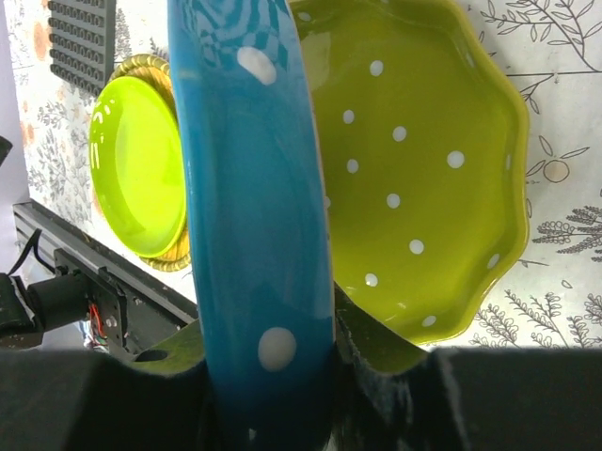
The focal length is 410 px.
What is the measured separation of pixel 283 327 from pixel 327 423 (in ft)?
0.084

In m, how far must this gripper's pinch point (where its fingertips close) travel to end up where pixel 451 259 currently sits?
0.090

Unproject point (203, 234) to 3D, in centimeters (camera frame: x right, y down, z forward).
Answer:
(-1.6, 0.1, 6.5)

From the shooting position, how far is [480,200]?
18.2 cm

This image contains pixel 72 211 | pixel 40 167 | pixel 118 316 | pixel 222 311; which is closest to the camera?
pixel 222 311

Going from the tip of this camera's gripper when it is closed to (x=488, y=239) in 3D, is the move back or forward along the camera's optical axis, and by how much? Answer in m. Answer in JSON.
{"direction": "forward", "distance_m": 0.031}

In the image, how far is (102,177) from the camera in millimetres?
381

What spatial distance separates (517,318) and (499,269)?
40 mm

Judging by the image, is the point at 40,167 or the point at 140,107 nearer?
the point at 140,107

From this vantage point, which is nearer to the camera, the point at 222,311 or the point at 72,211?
the point at 222,311

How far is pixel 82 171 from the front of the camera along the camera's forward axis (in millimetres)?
480

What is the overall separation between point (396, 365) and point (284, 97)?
0.049 m

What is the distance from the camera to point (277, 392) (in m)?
0.073

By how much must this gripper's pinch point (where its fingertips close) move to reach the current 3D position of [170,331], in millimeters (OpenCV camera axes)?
(-126, 86, 253)

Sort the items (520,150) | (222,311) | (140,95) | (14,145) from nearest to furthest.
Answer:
1. (222,311)
2. (520,150)
3. (140,95)
4. (14,145)

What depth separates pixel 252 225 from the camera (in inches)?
2.67

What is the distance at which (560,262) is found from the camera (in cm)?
17.6

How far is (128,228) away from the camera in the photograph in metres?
0.374

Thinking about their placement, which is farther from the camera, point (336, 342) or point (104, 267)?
point (104, 267)

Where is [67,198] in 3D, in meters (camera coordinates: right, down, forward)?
(-0.312, -0.036, 0.530)

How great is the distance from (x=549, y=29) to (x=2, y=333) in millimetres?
521

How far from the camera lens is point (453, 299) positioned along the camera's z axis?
192 mm

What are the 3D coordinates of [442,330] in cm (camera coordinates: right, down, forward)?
(6.6, 4.9, 19.0)

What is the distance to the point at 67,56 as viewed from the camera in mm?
424

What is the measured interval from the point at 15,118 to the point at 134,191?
0.459 meters

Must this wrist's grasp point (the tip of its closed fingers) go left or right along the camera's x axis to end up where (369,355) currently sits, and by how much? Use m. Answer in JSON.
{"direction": "right", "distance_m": 0.017}
